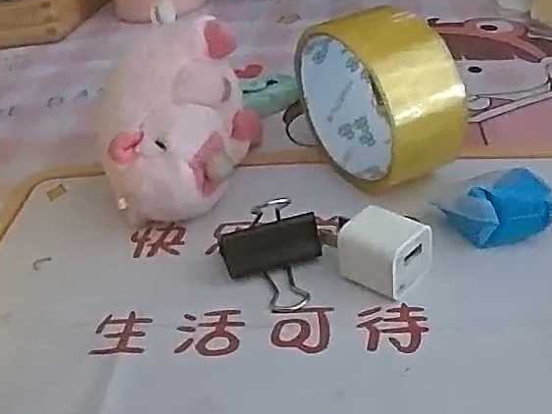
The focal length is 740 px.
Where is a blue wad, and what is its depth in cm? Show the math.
Position in the image: (502, 207)
Opposite edges: (490, 181), (513, 244)
Size in the image = sqrt((513 - 490)^2 + (244 - 181)^2) = 67 px
Physical size ≈ 3.0 cm
Depth = focal length * physical size / size in the image = 740 * 3.0 / 67 = 33.1 cm
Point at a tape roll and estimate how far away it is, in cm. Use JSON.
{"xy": [381, 96], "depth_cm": 30.6}
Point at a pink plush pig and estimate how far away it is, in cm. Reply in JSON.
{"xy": [174, 124], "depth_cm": 32.1}
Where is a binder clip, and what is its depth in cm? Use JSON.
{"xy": [272, 246], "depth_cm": 30.8}
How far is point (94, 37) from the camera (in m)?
0.57
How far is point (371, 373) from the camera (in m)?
0.27
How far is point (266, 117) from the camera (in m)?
0.43
